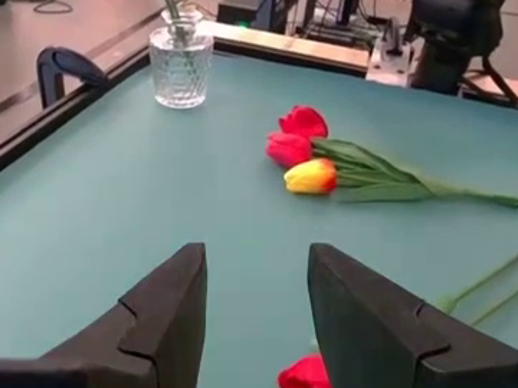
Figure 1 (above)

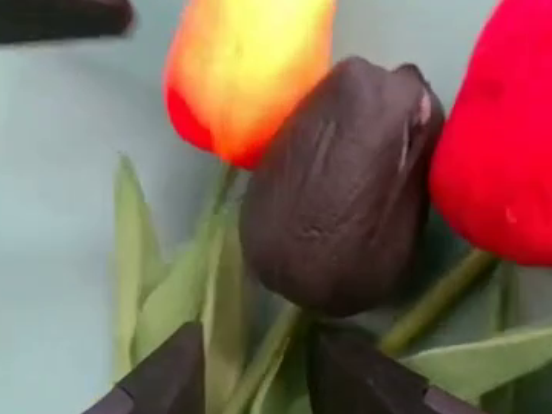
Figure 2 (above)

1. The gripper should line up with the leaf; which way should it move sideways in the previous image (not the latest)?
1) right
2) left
1
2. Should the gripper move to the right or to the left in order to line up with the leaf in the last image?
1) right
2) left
2
